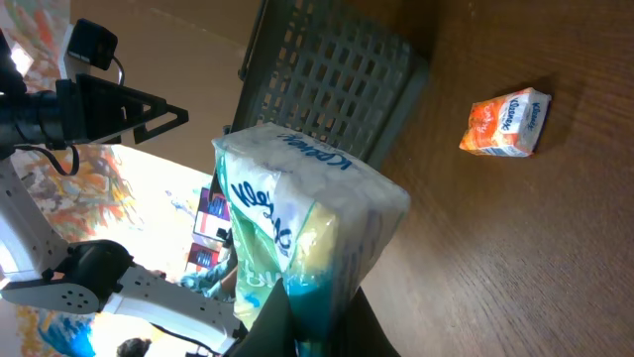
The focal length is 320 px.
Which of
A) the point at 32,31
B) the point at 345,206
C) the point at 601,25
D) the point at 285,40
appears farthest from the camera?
the point at 32,31

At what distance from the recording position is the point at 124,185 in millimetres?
2574

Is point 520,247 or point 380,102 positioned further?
point 380,102

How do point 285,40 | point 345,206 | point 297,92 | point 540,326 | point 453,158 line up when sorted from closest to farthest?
1. point 345,206
2. point 540,326
3. point 453,158
4. point 285,40
5. point 297,92

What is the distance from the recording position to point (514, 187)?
0.944ft

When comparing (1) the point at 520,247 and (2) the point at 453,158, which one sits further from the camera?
(2) the point at 453,158

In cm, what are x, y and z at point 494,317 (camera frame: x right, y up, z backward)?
(14.9, -11.5, -26.3)

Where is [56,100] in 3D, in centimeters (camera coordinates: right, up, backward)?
(-27.6, 8.2, -34.1)

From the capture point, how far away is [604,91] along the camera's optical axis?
0.239m

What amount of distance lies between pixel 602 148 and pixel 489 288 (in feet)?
0.453

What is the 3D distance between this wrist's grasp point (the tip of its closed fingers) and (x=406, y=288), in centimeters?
33.6

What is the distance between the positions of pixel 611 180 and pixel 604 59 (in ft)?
0.339

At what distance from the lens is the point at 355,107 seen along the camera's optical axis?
0.543m

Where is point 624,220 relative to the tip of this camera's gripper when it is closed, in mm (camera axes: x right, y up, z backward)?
(194, 8, -104)

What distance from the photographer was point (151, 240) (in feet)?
9.116

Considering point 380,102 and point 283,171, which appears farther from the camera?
point 380,102

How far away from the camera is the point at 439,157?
423 mm

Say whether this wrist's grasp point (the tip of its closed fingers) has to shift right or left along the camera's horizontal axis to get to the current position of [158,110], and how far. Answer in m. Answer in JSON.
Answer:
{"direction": "left", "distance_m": 0.169}

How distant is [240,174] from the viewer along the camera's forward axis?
99mm

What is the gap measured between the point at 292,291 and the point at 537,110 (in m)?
0.294

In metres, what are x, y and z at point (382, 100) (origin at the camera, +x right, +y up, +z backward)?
(0.116, 0.130, -0.543)

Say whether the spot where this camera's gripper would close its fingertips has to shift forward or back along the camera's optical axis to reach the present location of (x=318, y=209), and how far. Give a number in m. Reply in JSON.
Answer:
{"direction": "back", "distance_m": 0.022}

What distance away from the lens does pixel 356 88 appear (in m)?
0.526

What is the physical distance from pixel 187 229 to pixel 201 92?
2.122 meters

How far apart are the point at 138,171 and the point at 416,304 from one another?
2665mm

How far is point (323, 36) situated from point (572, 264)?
40.8 cm

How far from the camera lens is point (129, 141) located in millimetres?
458
